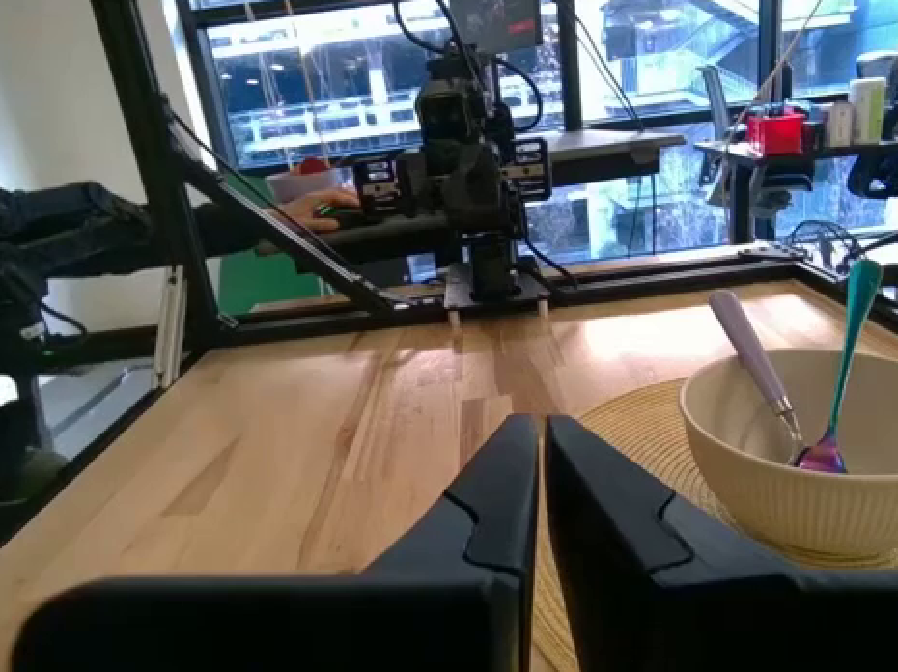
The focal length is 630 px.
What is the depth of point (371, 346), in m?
0.715
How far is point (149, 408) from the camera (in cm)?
62.7
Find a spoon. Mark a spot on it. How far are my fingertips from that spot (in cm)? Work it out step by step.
Where the fingertips would meet: pixel (548, 438), depth ~ 10.9 cm
Spoon: pixel (727, 308), depth ~ 40.1 cm
Ahead = object depth - fingertip depth = 40.1 - 10.9 = 29.2 cm
Right of the fingertips ~ 14.3 cm
Down from the fingertips ~ -3.4 cm
Total distance = sqrt(ahead**2 + right**2 + down**2) = sqrt(29.2**2 + 14.3**2 + (-3.4)**2) = 32.7 cm
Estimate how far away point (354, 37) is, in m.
3.290
